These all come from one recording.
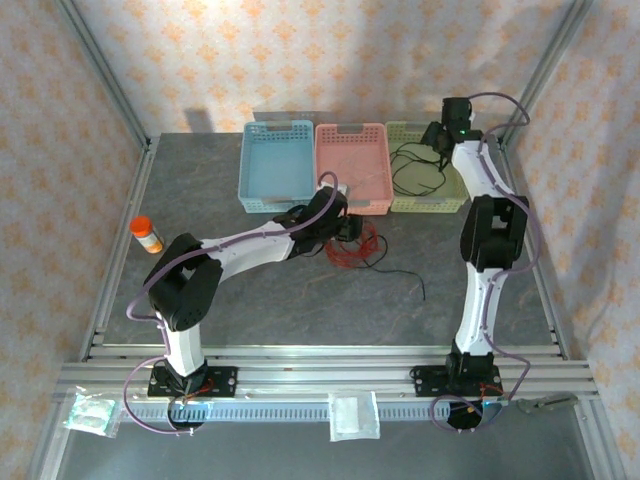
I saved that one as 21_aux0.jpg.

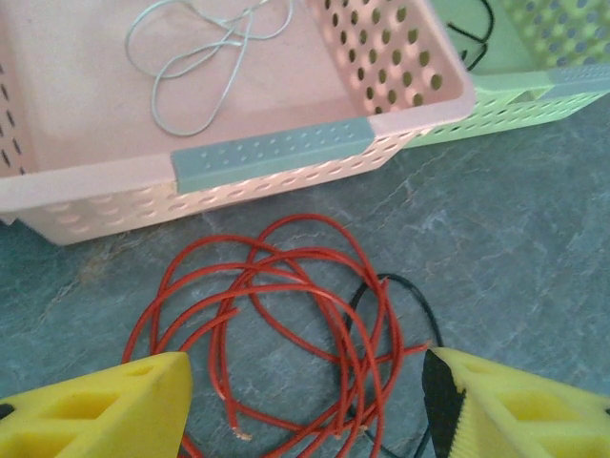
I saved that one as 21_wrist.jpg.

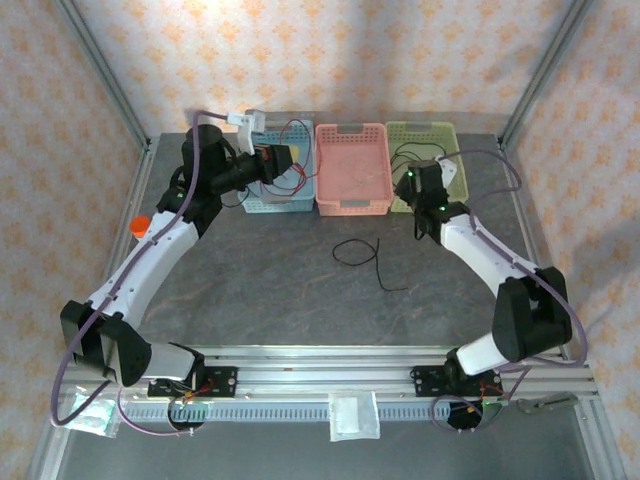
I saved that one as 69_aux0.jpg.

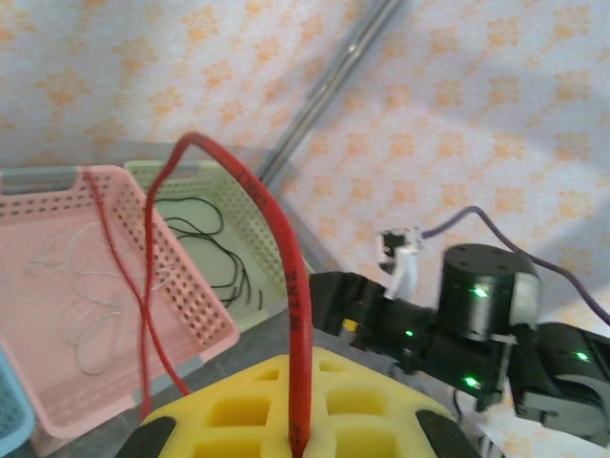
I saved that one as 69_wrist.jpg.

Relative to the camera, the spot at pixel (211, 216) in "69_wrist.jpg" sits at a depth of 0.693 meters.
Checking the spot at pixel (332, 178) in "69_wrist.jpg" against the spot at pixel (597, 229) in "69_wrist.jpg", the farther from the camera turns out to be the spot at pixel (332, 178) in "69_wrist.jpg".
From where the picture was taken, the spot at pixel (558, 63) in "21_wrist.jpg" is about 0.321 meters away.
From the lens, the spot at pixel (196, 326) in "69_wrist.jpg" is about 0.480 meters away.
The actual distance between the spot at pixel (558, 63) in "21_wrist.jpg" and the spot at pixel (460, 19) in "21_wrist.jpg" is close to 0.091 meters.
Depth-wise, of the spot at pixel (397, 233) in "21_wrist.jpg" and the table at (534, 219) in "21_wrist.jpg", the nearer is the spot at pixel (397, 233) in "21_wrist.jpg".
